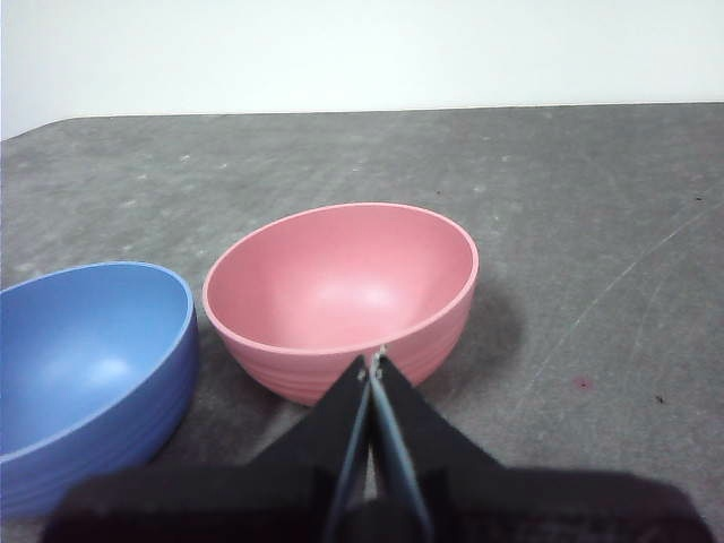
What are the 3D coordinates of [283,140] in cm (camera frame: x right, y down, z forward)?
(-12.0, -17.7, 70.0)

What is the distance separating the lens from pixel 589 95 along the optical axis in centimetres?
69.3

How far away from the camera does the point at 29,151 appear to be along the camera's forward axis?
0.80 m

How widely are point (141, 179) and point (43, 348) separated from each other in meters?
0.37

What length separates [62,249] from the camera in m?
0.49

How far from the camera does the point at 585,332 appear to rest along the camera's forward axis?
1.038 feet

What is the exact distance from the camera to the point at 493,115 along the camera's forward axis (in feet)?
2.28

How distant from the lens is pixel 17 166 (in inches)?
28.75

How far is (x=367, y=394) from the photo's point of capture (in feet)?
0.35

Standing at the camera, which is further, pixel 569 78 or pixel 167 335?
pixel 569 78

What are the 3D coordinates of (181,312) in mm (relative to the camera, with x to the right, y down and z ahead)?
(-104, 23, 280)

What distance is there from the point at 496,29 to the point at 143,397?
65.0cm

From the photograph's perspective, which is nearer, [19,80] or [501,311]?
[501,311]

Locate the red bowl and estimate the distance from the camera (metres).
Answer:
(341, 289), 0.353 metres

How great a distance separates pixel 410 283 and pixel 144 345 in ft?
0.56

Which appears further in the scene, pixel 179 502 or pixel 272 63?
pixel 272 63

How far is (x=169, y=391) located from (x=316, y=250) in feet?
0.47

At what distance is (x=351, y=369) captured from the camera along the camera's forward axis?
117mm
